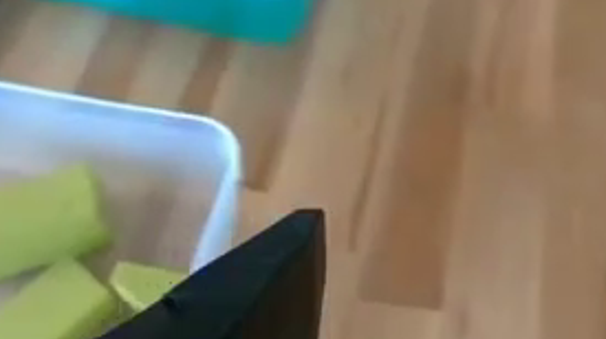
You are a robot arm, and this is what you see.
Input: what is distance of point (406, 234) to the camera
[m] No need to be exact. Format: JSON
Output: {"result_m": 0.35}
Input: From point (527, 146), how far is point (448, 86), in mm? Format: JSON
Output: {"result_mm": 56}
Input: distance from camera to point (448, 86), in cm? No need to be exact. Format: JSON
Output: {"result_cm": 39}
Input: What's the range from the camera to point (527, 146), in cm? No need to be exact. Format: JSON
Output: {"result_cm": 37}
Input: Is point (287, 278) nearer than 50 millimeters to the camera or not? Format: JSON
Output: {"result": false}
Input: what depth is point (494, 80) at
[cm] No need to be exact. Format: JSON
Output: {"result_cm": 39}
